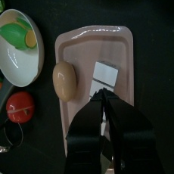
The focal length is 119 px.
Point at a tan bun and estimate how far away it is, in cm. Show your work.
Pixel: (65, 80)
Edge pixels: (53, 83), (76, 80)
Span in pixels = sqrt((76 - 53)**2 + (83 - 80)**2) = 23 px
Physical span ~ 4.4 cm
Depth = focal length * physical span / span in pixels = 119 * 4.4 / 23 = 22.8 cm
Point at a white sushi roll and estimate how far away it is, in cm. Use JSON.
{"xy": [105, 75], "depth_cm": 19.6}
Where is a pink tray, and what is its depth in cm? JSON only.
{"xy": [94, 34], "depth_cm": 21.6}
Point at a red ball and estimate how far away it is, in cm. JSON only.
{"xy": [20, 105], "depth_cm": 26.3}
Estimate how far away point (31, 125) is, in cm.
31.2
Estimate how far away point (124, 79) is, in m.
0.22
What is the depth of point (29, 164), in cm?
33.8
